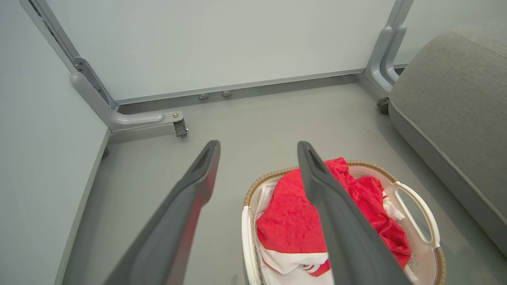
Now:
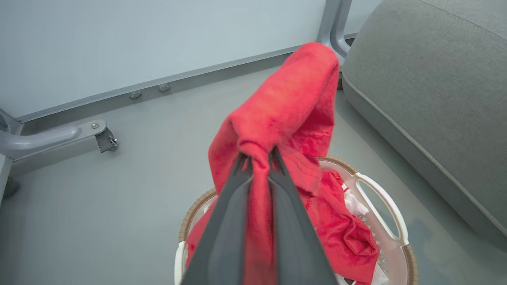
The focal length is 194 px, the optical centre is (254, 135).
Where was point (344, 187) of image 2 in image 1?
[383, 194]
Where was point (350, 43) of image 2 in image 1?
[399, 73]
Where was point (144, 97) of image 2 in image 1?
[210, 99]
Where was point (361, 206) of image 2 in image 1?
[398, 212]
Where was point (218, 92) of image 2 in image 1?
[271, 103]
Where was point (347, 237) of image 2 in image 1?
[382, 234]
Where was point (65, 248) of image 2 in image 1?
[138, 206]
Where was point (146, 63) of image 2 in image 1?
[220, 72]
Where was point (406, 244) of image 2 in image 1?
[437, 246]
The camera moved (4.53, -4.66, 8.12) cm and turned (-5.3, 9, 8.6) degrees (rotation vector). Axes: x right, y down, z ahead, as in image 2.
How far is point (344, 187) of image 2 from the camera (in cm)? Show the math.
In image 1: (383, 194)
Lens distortion: small
With the camera's turn undone = (383, 194) rotated by (5.3, -9, -8.6) degrees = (346, 155)
Disparity in y = 155 − 187 = -32 px
Pixels from centre = 155 − 135 = 20 px
Depth = (focal length × move down − pixels from centre × move ahead) ÷ disparity = (194 × (-4.66) − 20 × 8.12) ÷ (-32) = (-904.04 − 162.4) ÷ (-32) = -1066.44 ÷ (-32) = 33.3 cm
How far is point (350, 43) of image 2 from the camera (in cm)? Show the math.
In image 1: (399, 73)
Lens distortion: small
With the camera's turn undone = (399, 73) rotated by (5.3, -9, -8.6) degrees = (349, 42)
Disparity in x = 349 − 350 = -1 px, too small to triangulate
Estimated depth ≈ 74.2 cm
